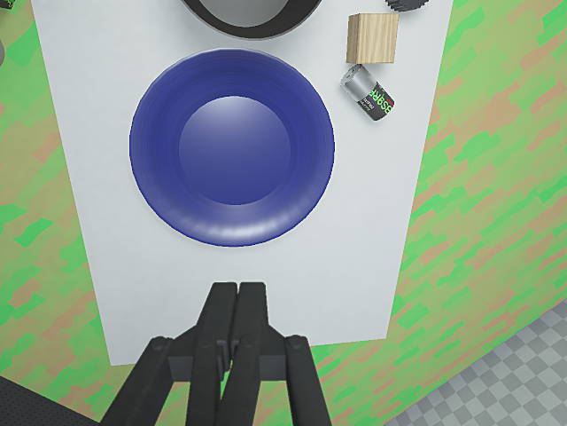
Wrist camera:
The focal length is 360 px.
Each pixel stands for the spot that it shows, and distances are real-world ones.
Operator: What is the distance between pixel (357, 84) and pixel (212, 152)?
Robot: 15.0 centimeters.
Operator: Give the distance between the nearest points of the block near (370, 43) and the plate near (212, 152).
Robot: 4.0 centimeters.
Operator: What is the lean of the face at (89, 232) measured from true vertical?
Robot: 90 degrees.
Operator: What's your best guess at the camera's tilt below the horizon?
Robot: 64 degrees.
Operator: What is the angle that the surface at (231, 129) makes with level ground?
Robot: 0 degrees.
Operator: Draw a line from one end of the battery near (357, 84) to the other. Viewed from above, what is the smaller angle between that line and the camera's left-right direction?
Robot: 43 degrees.
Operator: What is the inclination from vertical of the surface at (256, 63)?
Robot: 68 degrees.
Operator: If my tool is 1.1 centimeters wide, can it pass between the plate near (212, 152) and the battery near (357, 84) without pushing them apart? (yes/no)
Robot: Yes.
